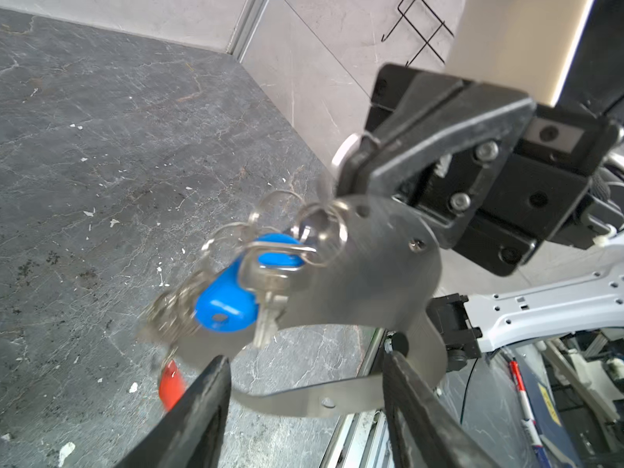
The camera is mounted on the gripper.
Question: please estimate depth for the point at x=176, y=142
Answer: The depth is 42.0 centimetres.

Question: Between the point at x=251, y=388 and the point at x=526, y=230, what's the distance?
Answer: 29.8 centimetres or so.

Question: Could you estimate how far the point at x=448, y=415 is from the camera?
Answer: Somewhere near 7.0 centimetres.

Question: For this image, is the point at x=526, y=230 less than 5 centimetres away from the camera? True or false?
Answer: false

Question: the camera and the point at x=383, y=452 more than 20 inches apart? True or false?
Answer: false

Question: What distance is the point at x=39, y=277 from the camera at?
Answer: About 23.7 centimetres from the camera.

